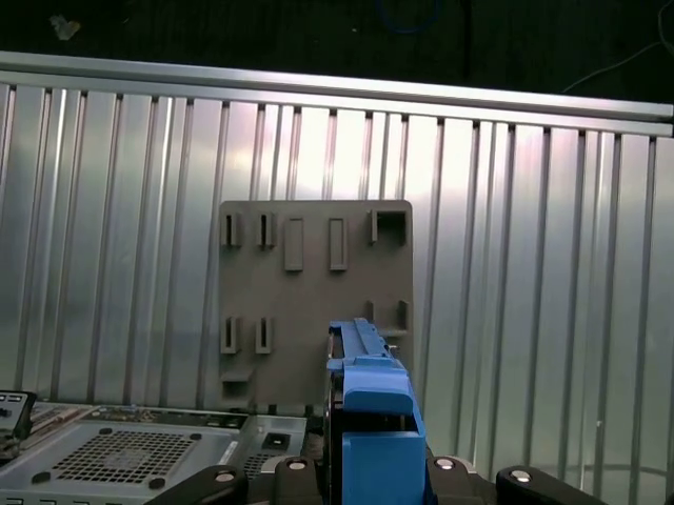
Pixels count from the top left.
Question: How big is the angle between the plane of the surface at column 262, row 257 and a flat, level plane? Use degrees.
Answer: 2

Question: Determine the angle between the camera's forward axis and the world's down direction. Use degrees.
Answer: 2

